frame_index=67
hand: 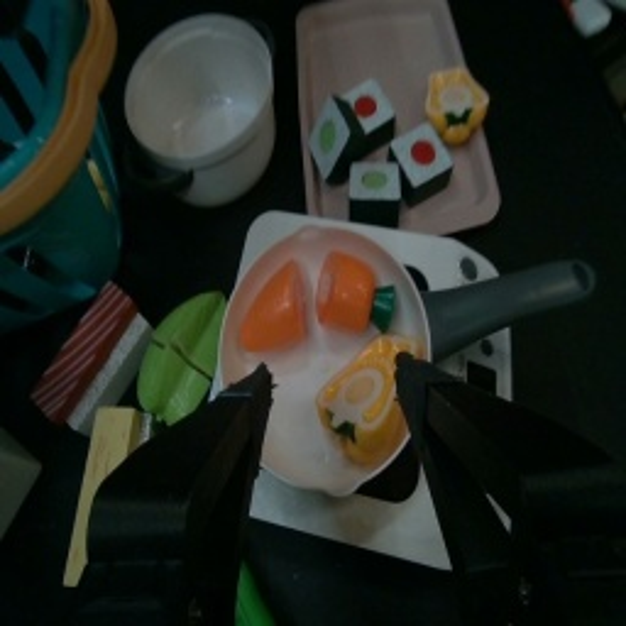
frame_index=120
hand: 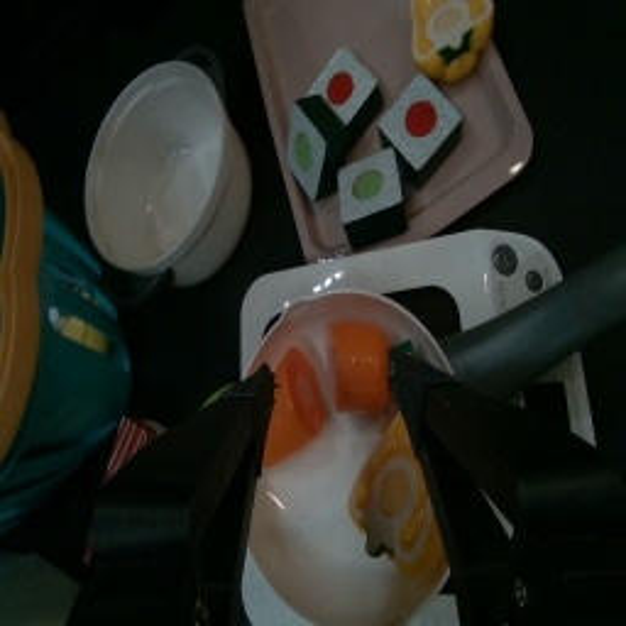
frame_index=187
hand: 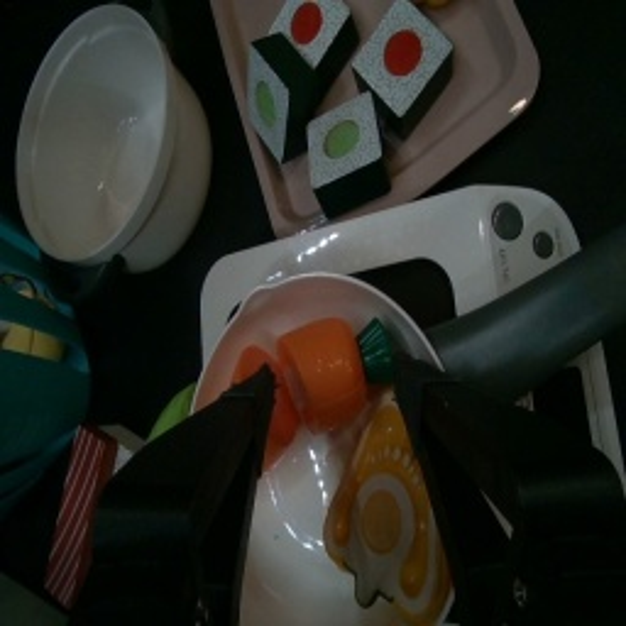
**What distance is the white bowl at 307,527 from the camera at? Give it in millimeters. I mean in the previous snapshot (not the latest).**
194

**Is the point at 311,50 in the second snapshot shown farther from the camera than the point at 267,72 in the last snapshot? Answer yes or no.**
yes

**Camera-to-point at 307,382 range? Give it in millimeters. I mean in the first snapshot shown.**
225

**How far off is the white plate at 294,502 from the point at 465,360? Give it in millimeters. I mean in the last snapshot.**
88

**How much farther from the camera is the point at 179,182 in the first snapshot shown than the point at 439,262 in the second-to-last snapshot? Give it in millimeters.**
66

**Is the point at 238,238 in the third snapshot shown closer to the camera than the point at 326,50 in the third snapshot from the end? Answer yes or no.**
yes

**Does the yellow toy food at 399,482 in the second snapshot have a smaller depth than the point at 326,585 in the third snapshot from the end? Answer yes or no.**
yes

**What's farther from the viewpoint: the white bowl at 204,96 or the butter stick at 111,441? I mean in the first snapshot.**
white bowl

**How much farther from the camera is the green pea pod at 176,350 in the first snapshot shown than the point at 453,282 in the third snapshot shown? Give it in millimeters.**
71

